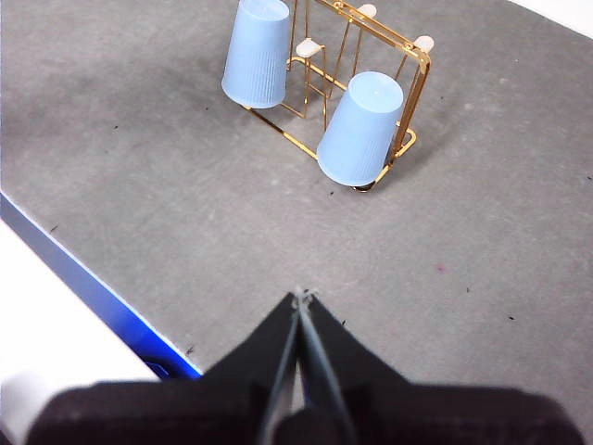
**What is the distance between the camera and the spot at <535, 272> in inches?**
19.2 inches

**What distance separates the rack at <410, 100> from the camera in inches?**
17.6 inches

**depth of the spot at <12, 236>
(Unit: inches)**
18.8 inches

**Depth of the spot at <202, 117> from the viewer in inches?**
22.3 inches

**Checking: how far is the spot at <192, 410> from my camera right now in inches?**
2.1 inches

